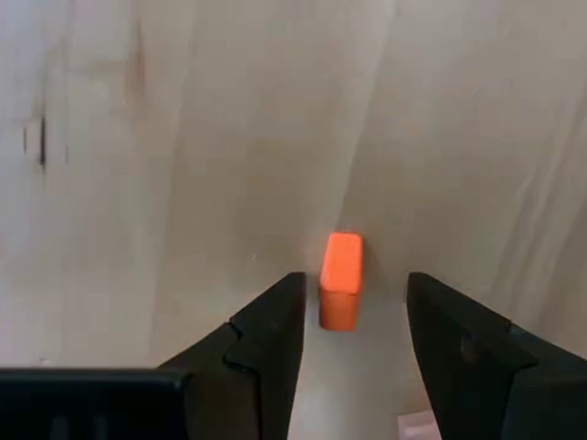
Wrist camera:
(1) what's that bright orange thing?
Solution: it's a little rectangular block.
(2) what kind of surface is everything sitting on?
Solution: it's a light wooden surface with visible grain.
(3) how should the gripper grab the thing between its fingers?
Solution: pinch it gently by its long sides
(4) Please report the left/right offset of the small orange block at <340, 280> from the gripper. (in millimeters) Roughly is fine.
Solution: 7 mm to the left
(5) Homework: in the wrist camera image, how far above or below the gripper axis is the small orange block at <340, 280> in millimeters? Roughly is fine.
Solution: 8 mm up
